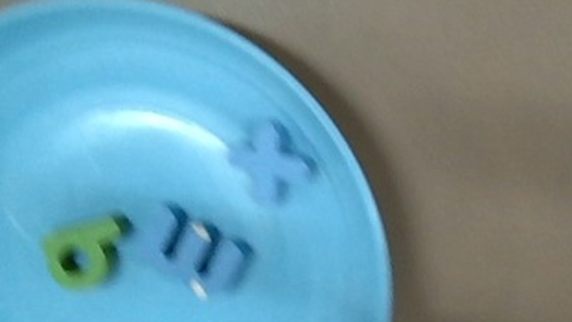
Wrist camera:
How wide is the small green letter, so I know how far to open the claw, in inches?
Approximately 1.0 inches.
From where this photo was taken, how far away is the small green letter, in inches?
Approximately 10.6 inches.
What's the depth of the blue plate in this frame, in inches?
Approximately 10.3 inches.
